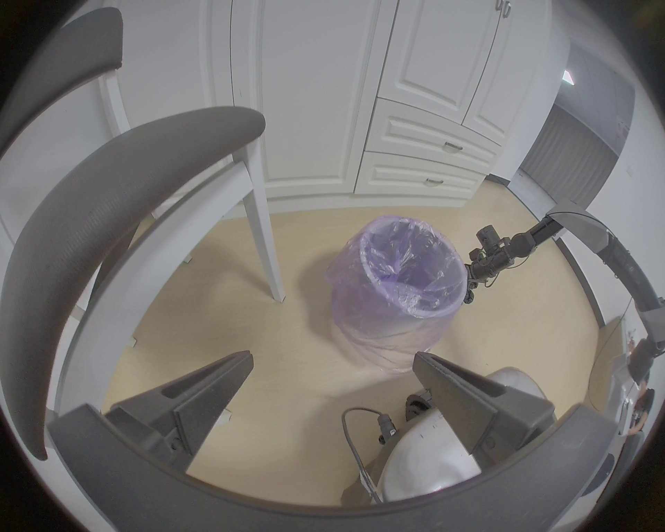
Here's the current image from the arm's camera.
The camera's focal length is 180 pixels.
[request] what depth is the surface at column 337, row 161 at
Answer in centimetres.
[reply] 56.6 cm
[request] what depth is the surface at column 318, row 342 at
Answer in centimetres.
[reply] 43.9 cm
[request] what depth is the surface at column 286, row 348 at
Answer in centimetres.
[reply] 41.9 cm
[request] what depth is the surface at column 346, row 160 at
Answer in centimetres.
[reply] 57.1 cm
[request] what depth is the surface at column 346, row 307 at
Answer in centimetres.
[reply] 32.5 cm
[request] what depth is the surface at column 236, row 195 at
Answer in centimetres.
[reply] 18.1 cm
